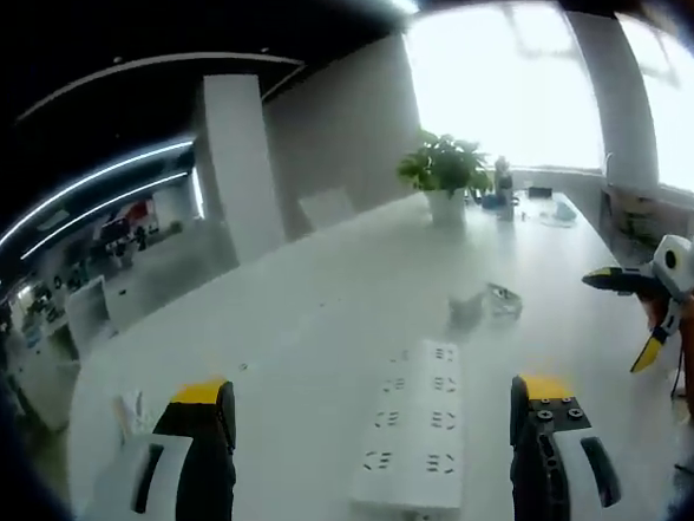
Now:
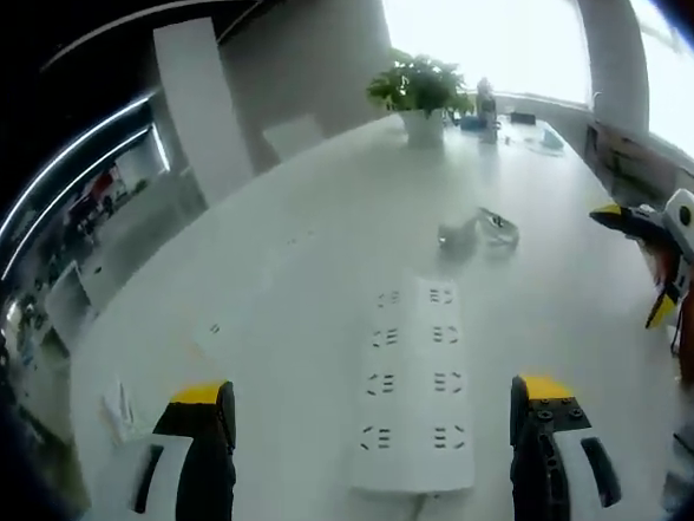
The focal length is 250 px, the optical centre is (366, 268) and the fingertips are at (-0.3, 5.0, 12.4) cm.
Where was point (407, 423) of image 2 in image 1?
[406, 449]
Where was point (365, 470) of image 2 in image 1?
[364, 485]
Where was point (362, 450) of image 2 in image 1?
[364, 470]
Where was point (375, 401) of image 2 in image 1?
[380, 431]
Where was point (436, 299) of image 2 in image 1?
[440, 356]
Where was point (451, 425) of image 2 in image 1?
[443, 454]
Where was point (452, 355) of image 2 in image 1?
[450, 400]
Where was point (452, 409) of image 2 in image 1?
[446, 441]
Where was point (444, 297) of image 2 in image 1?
[447, 355]
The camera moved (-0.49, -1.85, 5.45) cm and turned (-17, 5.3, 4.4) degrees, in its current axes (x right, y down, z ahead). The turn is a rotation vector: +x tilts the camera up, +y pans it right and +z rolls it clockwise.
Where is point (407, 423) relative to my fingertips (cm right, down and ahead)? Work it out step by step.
Same point in image 1: (406, 449)
Lens distortion: too large to triangulate
Depth ~ 16.1 cm
Right of the camera ~ 3.1 cm
Down from the camera ~ 11.6 cm
From the fingertips = (right, down, depth) - fingertips = (3.1, 11.6, 16.1) - (-0.3, 5.0, 12.4) = (3.4, 6.6, 3.7) cm
If I closed now, would that point be between the fingertips? no
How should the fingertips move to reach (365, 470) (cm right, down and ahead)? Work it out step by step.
Same point in image 1: (364, 485)
Lens distortion: too large to triangulate
Depth ~ 13.7 cm
Right of the camera ~ -0.1 cm
Down from the camera ~ 14.6 cm
From the fingertips = (right, down, depth) - fingertips = (-0.1, 14.6, 13.7) - (-0.3, 5.0, 12.4) = (0.2, 9.6, 1.3) cm
If I closed now, would that point be between the fingertips? no
